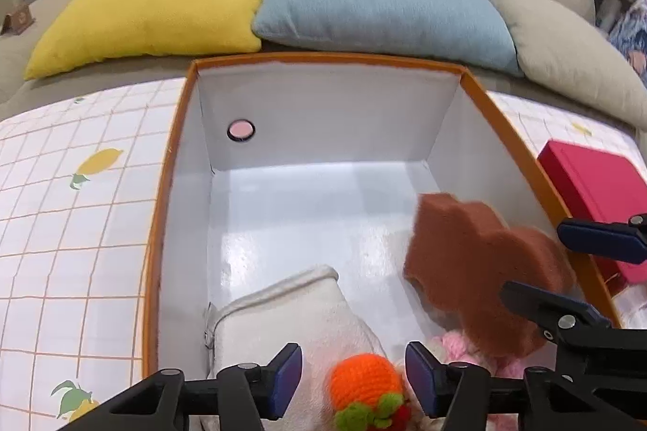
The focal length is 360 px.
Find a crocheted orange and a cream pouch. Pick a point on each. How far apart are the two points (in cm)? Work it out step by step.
Crocheted orange: at (364, 384), depth ≈ 17.5 cm
Cream pouch: at (286, 320), depth ≈ 20.8 cm
Offset across the image ≈ 5.4 cm
Depth offset = 20.8 - 17.5 = 3.3 cm
Distance = sqrt(offset across the image^2 + depth offset^2) = sqrt(5.4^2 + 3.3^2) = 6.3 cm
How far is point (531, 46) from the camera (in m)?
0.446
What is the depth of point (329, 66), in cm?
22.8
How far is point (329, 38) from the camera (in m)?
0.412
